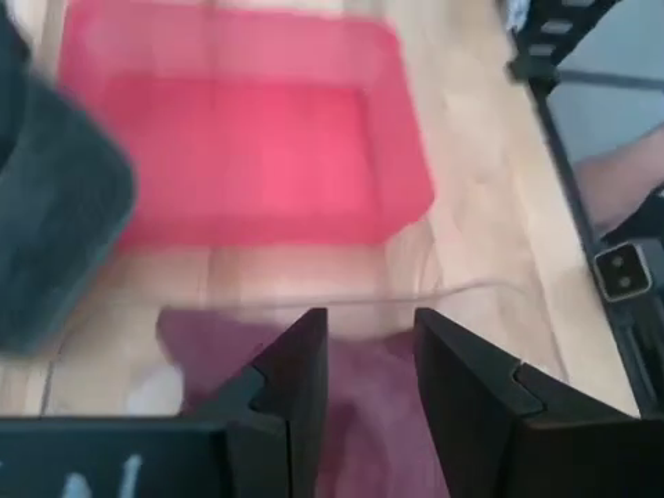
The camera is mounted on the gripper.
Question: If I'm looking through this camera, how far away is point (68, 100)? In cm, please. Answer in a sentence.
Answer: The depth of point (68, 100) is 28.3 cm.

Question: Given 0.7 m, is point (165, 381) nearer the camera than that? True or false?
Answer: True.

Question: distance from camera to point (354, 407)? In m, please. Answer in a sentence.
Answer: The estimated depth of point (354, 407) from the camera is 0.214 m.

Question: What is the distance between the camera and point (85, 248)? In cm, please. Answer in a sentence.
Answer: The range from the camera to point (85, 248) is 25.4 cm.

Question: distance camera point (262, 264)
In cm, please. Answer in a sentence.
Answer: The distance between the lens and point (262, 264) is 34.7 cm.

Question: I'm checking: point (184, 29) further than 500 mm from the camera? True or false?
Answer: False.

